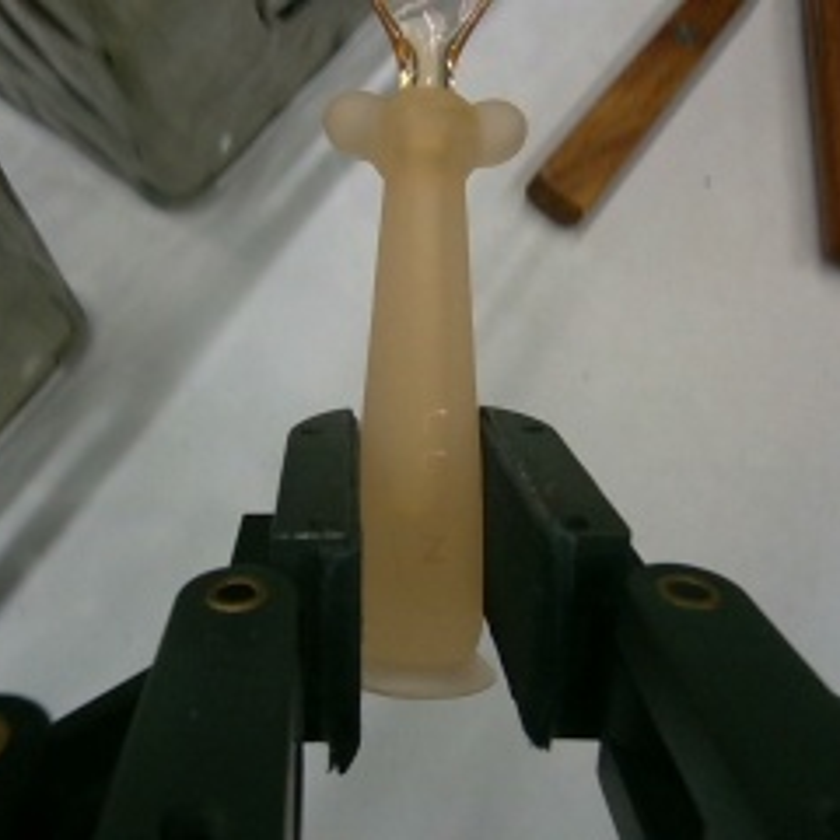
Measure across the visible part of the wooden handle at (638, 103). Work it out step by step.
Actual size ≈ 1.4 cm
Edges: (613, 82), (656, 118)
Size in pixels = sqrt((656 - 613)^2 + (118 - 82)^2) = 56 px
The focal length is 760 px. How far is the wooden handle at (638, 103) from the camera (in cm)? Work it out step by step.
Distance = focal length * actual size / size in pixels = 760 * 1.4 / 56 = 19.0 cm
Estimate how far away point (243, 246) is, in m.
0.182
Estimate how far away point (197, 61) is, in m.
0.148
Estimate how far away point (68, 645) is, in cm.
15.3
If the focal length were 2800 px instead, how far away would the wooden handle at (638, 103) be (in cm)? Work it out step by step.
Distance = focal length * actual size / size in pixels = 2800 * 1.4 / 56 = 70.0 cm
